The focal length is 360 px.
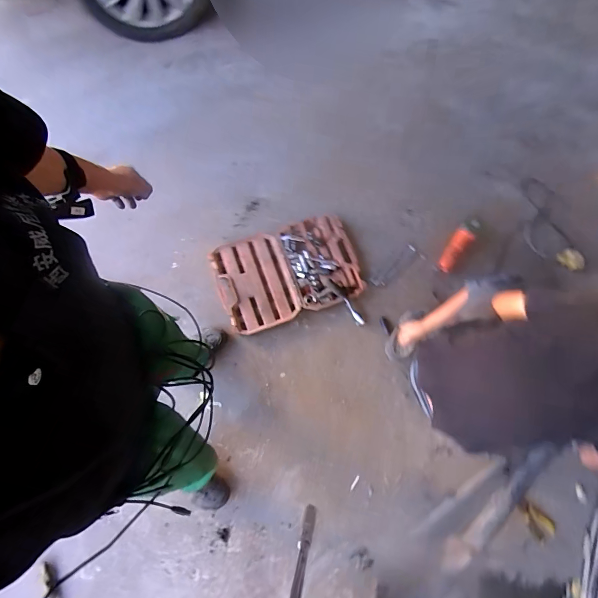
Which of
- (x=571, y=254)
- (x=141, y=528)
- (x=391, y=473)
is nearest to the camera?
(x=141, y=528)

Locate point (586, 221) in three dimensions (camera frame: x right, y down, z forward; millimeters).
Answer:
(1347, -365, 1687)

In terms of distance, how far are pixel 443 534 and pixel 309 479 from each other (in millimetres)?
507

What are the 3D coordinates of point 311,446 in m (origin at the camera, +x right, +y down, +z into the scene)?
(0.048, 0.563, 1.372)

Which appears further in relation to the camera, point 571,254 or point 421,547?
point 571,254

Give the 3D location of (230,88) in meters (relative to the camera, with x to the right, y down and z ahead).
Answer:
(-0.310, -0.952, 1.629)

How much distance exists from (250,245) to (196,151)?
554mm

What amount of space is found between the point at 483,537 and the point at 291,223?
135.1 cm

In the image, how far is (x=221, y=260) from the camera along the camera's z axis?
4.799ft

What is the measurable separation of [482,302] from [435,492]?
723mm

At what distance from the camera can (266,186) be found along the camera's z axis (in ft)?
5.187

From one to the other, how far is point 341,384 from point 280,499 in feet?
1.549

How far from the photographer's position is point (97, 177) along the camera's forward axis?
0.615 m

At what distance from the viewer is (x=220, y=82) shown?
1.627 metres

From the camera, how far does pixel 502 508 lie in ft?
4.095

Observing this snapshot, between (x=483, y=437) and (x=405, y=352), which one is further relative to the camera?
(x=405, y=352)

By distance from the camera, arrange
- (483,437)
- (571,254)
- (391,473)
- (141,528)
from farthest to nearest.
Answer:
1. (571,254)
2. (391,473)
3. (141,528)
4. (483,437)

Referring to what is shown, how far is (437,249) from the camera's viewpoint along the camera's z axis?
1.529m

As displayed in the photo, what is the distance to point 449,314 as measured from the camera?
1304 mm

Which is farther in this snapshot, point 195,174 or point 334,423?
point 195,174

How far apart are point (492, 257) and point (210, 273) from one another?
1.194 meters

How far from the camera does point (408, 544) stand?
1285mm

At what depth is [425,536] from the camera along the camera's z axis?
1.290 m
